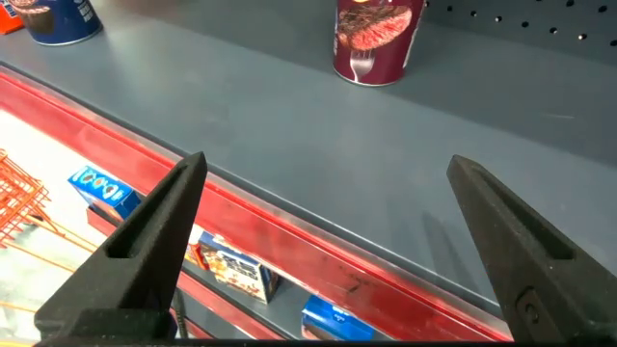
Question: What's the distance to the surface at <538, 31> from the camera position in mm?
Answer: It's about 347 mm away.

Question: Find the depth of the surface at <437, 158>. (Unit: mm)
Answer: 223 mm, roughly.

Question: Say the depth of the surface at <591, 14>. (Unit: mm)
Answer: I'd say 320 mm.

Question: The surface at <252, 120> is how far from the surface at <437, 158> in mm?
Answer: 140 mm

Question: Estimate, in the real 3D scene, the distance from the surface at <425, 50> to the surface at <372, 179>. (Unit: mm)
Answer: It's about 196 mm.

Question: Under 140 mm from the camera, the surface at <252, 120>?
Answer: Nope.

